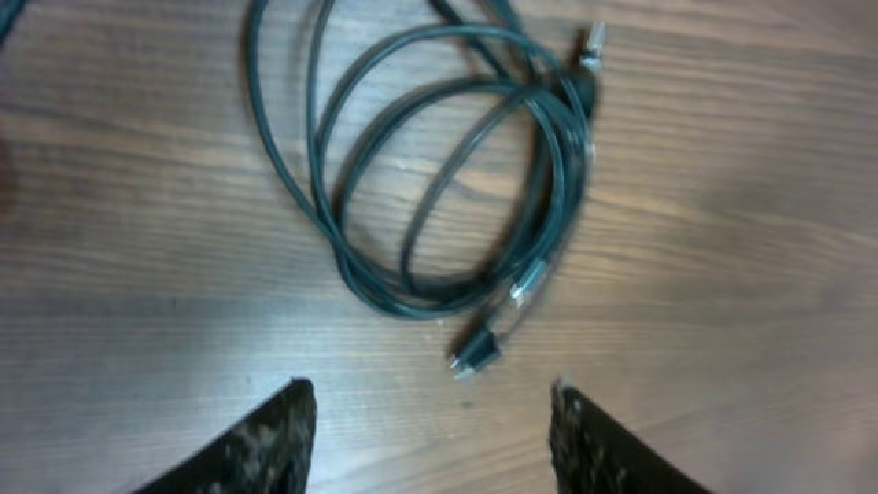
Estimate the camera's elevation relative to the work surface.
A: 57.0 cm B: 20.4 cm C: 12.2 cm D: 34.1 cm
B
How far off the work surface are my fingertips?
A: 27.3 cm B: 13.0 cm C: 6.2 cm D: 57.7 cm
B
